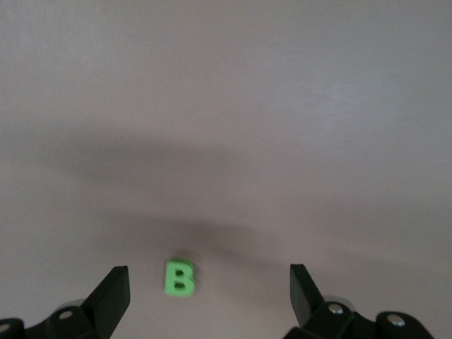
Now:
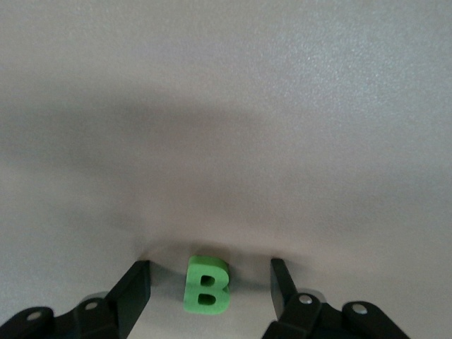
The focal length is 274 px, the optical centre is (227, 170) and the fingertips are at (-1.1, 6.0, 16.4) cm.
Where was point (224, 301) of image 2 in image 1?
[191, 287]
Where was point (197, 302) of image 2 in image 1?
[173, 288]
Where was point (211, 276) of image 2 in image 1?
[181, 270]
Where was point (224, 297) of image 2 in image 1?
[191, 285]
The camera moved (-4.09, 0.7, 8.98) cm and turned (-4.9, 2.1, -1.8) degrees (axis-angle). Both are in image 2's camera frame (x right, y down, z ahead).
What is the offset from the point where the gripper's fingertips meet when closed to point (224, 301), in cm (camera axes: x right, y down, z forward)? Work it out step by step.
In image 1: (191, 287)
Lens distortion: small
Corrected for the turn = (191, 287) rotated by (4.9, -2.1, 1.8) degrees = (179, 259)
Disparity in x = 179 - 224 = -45 px
Pixels from centre = 179 - 227 = -48 px
Depth = (focal length * move right - pixels from centre * move ahead) / disparity = (274 * (-4.09) - (-48) * 8.98) / (-45) = (-1120.66 - (-431.04)) / (-45) = -689.62 / (-45) = 15.3 cm
Right of the camera = (x - centre x) * depth / focal length = (224 - 227) * 15.3 / 274 = -0.2 cm
Down from the camera = (y - centre y) * depth / focal length = (301 - 170) * 15.3 / 274 = 7.3 cm
Offset = (right, down, depth) - fingertips = (-0.2, 7.3, 15.3) - (-1.1, 6.0, 16.4) = (0.9, 1.3, -1.1) cm
Between the fingers? maybe
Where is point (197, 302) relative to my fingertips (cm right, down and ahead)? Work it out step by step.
In image 1: (173, 288)
Lens distortion: small
Corrected for the turn = (173, 288) rotated by (4.9, -2.1, 1.8) degrees = (161, 260)
Disparity in y = 260 - 302 = -42 px
Pixels from centre = 260 - 170 = 90 px
Depth = (focal length * move down - pixels from centre * move ahead) / disparity = (274 * 0.7 - 90 * 8.98) / (-42) = (191.8 - 808.2) / (-42) = -616.4 / (-42) = 14.7 cm
Right of the camera = (x - centre x) * depth / focal length = (197 - 227) * 14.7 / 274 = -1.6 cm
Down from the camera = (y - centre y) * depth / focal length = (302 - 170) * 14.7 / 274 = 7.1 cm
Offset = (right, down, depth) - fingertips = (-1.6, 7.1, 14.7) - (-1.1, 6.0, 16.4) = (-0.5, 1.1, -1.7) cm
Between the fingers? yes
